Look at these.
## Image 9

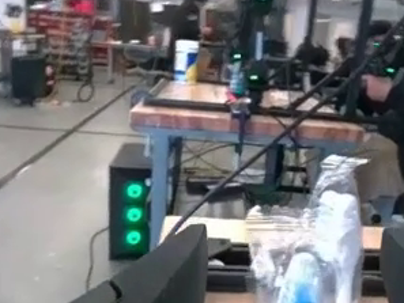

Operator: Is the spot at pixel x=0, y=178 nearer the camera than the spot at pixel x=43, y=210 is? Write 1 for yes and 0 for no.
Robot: 0
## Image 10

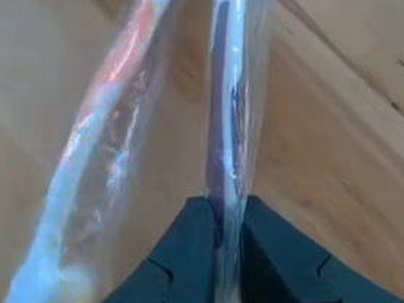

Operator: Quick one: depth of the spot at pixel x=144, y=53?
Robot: 0.13 m
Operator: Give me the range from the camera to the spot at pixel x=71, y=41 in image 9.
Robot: 5.12 m
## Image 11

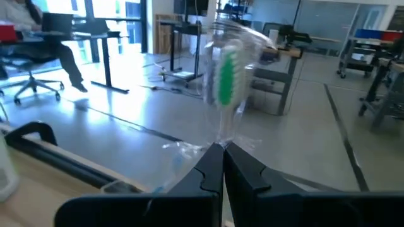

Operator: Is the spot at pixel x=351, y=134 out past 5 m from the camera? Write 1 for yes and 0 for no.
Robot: 0
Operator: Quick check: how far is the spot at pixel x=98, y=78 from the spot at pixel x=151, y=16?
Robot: 2.19 m
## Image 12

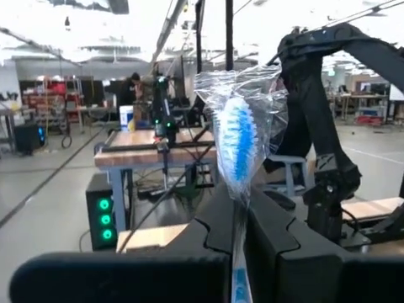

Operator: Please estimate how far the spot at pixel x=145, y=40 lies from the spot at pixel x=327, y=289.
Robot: 5.17 m
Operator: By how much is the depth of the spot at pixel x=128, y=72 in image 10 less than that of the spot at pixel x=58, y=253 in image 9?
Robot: 2.00 m
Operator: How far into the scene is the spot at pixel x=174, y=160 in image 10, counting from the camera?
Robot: 0.13 m
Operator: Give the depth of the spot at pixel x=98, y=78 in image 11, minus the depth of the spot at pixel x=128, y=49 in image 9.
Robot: -1.81 m
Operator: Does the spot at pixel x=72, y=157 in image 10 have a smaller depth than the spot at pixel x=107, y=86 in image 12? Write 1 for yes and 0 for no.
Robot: 1
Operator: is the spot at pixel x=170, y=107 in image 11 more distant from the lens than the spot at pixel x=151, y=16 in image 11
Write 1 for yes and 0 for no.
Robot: 0
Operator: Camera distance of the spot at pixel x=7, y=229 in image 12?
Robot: 2.31 m
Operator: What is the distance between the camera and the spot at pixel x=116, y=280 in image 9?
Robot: 0.08 m
